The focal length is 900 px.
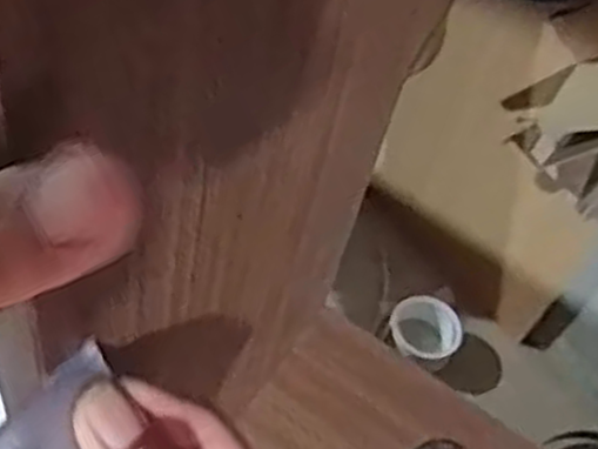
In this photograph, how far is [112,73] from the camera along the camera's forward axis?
7.15 inches

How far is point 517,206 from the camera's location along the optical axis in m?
1.414

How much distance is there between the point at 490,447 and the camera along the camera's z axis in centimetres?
59.4

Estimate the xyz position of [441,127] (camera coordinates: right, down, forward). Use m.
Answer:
(0.212, -0.152, 1.426)

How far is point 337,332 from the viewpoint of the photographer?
623mm

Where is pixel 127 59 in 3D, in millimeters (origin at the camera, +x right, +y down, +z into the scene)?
(-36, -35, 185)

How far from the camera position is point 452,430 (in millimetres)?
595

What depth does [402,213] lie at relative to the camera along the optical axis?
157.2cm

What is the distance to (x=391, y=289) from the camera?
163.6cm

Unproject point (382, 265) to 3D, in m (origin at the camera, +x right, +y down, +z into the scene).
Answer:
(0.138, 0.068, 1.622)

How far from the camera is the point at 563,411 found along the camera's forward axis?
1.551 metres

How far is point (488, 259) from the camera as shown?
153.2cm
